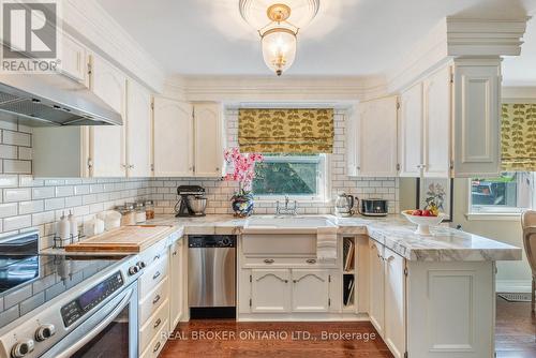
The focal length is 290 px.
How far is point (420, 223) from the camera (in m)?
2.115
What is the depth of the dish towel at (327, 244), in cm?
251.6
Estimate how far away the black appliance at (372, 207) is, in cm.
308.4
